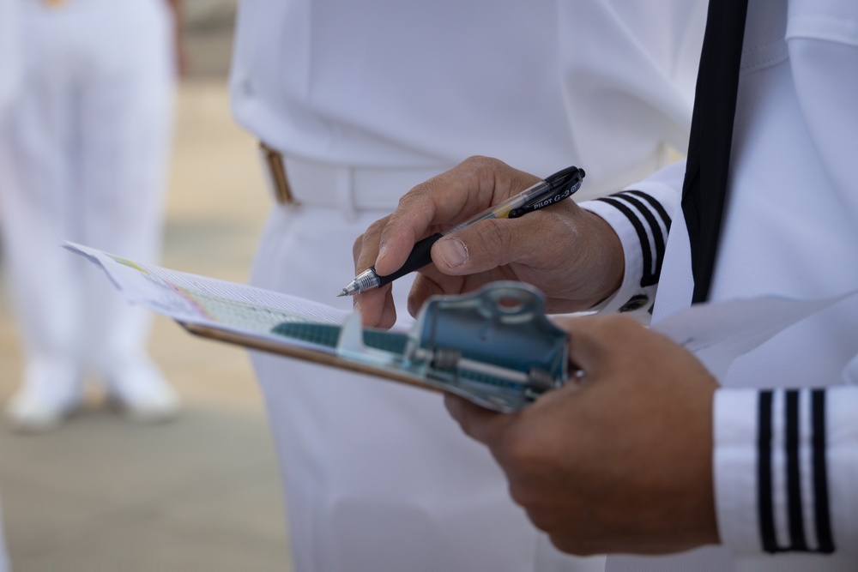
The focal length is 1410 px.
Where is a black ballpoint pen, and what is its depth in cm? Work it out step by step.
Position in the image: (501, 211)
Opposite edges: (338, 295), (583, 171)
Size in pixels = sqrt((583 - 338)^2 + (295 - 171)^2) = 275 px
Actual size: about 15.7 cm
Distance = focal length * actual size / size in pixels = 1410 * 15.7 / 275 = 80.5 cm
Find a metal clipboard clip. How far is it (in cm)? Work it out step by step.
Position in the image: (473, 346)
Opposite edges: (337, 343), (567, 350)
Size in pixels = sqrt((567 - 337)^2 + (350 - 343)^2) = 230 px
Actual size: about 9.9 cm
Distance = focal length * actual size / size in pixels = 1410 * 9.9 / 230 = 60.7 cm
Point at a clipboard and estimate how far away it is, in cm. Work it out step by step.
Position in the image: (421, 356)
Opposite edges: (68, 246), (565, 363)
Size in pixels = sqrt((565 - 68)^2 + (363 - 246)^2) = 511 px
Actual size: about 22.2 cm
Distance = focal length * actual size / size in pixels = 1410 * 22.2 / 511 = 61.3 cm
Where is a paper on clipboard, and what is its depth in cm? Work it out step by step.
Position in the image: (231, 311)
Opposite edges: (63, 244), (442, 388)
Size in pixels = sqrt((442 - 63)^2 + (388 - 244)^2) = 405 px
Actual size: about 18.2 cm
Distance = focal length * actual size / size in pixels = 1410 * 18.2 / 405 = 63.4 cm
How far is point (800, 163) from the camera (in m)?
0.688
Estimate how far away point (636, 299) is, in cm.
87.8
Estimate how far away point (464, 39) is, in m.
0.943
